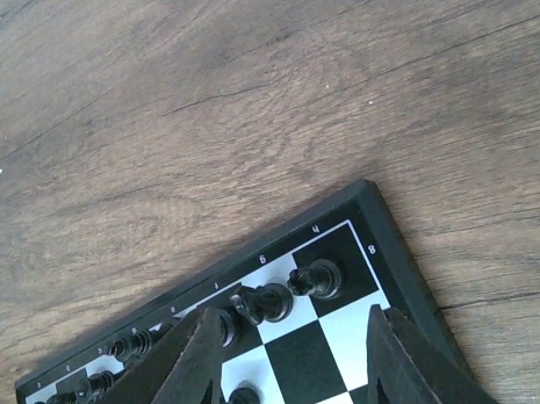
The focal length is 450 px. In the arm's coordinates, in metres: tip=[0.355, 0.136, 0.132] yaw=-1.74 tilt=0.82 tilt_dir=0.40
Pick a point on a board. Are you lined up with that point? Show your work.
Board: at (304, 363)
Spot straight below the gripper: (422, 306)
Offset right in the picture ≈ -0.053 m
Offset up in the picture ≈ -0.026 m
Picture right, in the arm's axes = (cos(yaw), sin(yaw)) = (cos(-1.74), sin(-1.74)) = (-0.168, -0.986)
Picture up, in the arm's axes = (-sin(yaw), cos(yaw)) = (0.986, -0.168)
Move = offset right · picture right + offset up · picture up = -0.053 · (-0.168, -0.986) + (-0.026) · (0.986, -0.168) = (-0.017, 0.057) m
Target = tip + move = (0.355, 0.136) + (-0.017, 0.057) = (0.338, 0.193) m
Length of the move = √((-0.017)² + 0.057²) = 0.059 m
Lined up (within 0.02 m)? 0.059 ≥ 0.02, so no
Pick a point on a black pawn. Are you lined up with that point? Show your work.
Black pawn: at (317, 281)
Spot straight below the gripper: (422, 306)
Offset right in the picture ≈ -0.035 m
Offset up in the picture ≈ 0.010 m
Picture right, in the arm's axes = (cos(yaw), sin(yaw)) = (cos(-1.74), sin(-1.74)) = (-0.168, -0.986)
Picture up, in the arm's axes = (-sin(yaw), cos(yaw)) = (0.986, -0.168)
Move = offset right · picture right + offset up · picture up = -0.035 · (-0.168, -0.986) + 0.010 · (0.986, -0.168) = (0.016, 0.033) m
Target = tip + move = (0.355, 0.136) + (0.016, 0.033) = (0.371, 0.169) m
Length of the move = √(0.016² + 0.033²) = 0.037 m
Lined up (within 0.02 m)? 0.037 ≥ 0.02, so no
